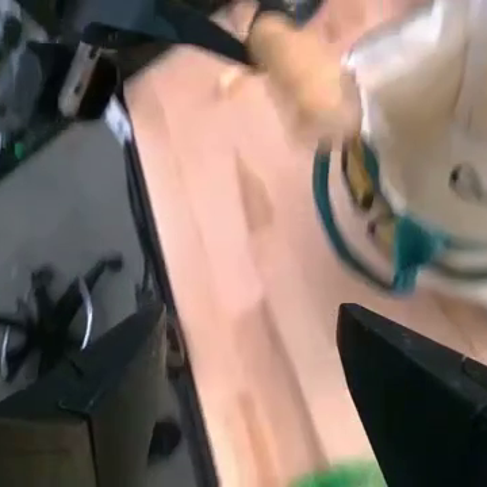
Estimate the distance from the fingertips to the wooden handle.
112mm
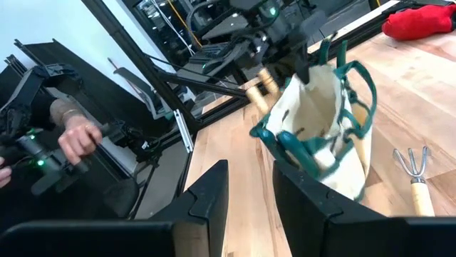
Estimate the distance from the fingertips to the wooden-handled hand fork at (420, 190).
298mm
